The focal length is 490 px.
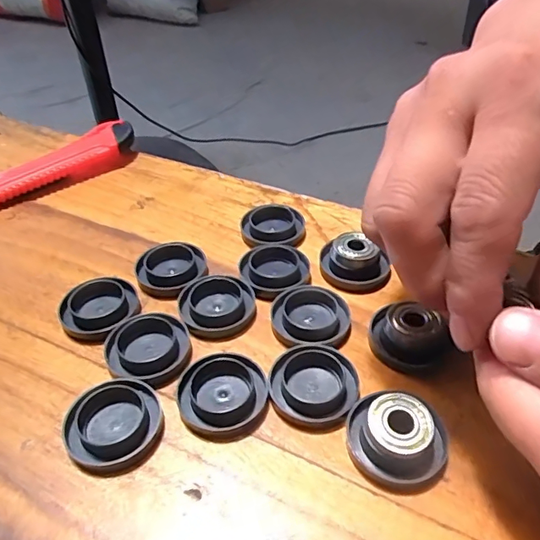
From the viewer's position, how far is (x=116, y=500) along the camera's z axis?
157mm

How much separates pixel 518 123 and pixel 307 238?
136 millimetres

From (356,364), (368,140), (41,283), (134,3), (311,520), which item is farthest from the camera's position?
(134,3)

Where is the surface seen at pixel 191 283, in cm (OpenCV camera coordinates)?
(-3.5, 0.6, 22.2)

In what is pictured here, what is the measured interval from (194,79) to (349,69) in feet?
2.131

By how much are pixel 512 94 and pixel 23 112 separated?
190.6cm

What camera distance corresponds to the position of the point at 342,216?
269 mm

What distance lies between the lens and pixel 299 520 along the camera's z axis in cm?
15.2

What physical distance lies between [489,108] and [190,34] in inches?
95.75

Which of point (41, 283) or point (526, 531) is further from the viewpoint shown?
point (41, 283)

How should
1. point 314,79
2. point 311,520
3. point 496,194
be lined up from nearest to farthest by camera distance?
point 496,194
point 311,520
point 314,79

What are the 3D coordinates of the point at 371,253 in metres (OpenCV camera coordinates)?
(0.046, -0.007, 0.223)

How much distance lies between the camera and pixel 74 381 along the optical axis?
191 mm

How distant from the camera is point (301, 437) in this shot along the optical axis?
0.172 m

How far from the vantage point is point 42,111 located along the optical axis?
172.3 centimetres

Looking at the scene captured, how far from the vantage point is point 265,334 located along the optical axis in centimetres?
20.7

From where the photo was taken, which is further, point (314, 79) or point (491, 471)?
point (314, 79)

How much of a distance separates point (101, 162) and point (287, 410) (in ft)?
0.676

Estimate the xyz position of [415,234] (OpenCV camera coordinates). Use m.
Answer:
(0.042, -0.010, 0.143)

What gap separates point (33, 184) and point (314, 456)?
0.733ft

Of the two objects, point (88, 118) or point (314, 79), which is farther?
point (314, 79)

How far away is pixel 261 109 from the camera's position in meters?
1.656

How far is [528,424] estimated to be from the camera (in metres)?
0.128
